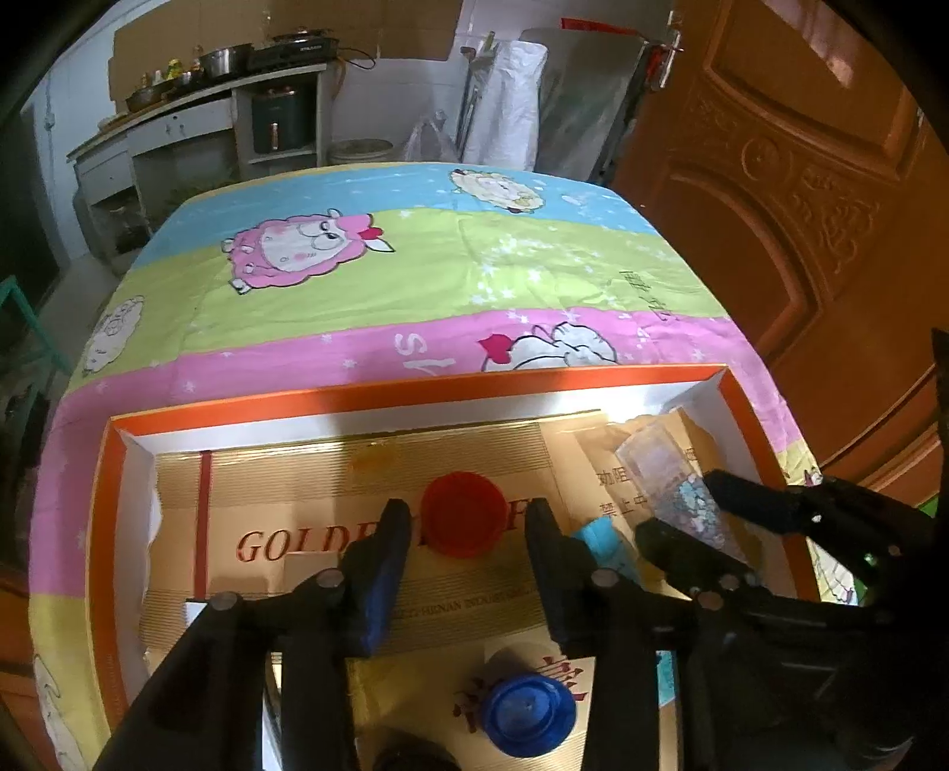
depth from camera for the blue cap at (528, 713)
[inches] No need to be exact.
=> About 3 inches
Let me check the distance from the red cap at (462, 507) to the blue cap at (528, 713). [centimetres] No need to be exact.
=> About 8 centimetres
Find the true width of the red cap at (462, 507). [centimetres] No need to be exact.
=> About 3 centimetres
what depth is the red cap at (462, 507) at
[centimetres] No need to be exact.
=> About 12 centimetres
